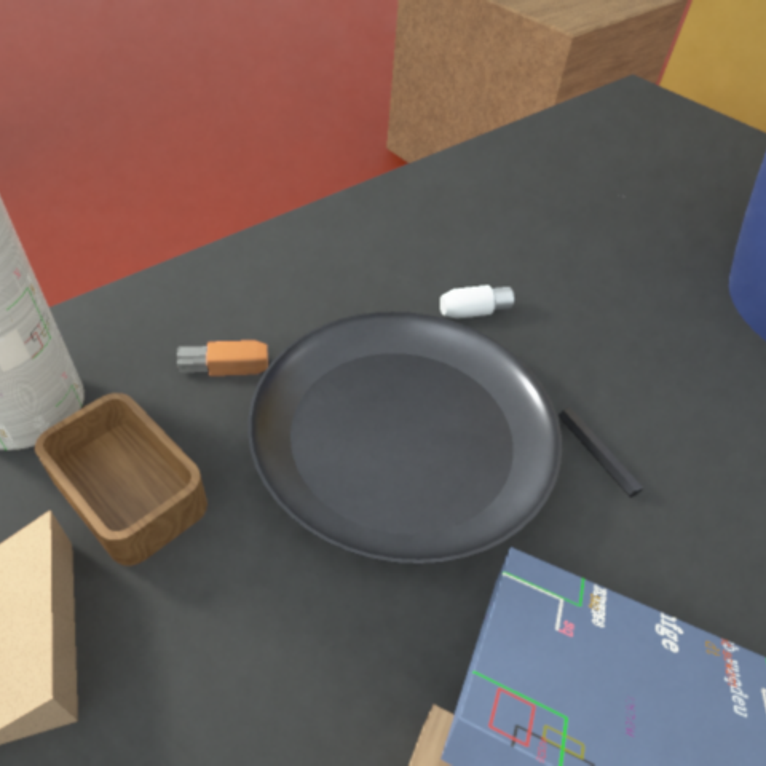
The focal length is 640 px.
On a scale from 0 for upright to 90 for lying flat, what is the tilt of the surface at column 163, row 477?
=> about 90 deg
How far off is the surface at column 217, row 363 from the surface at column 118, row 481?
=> about 75 mm
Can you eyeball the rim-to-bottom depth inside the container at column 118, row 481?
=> about 19 mm
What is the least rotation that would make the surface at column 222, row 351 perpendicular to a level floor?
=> about 88 deg
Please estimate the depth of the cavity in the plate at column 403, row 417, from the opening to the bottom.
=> about 13 mm
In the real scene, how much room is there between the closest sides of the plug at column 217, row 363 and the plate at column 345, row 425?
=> about 7 mm
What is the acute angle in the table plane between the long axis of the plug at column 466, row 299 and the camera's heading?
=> about 72 deg
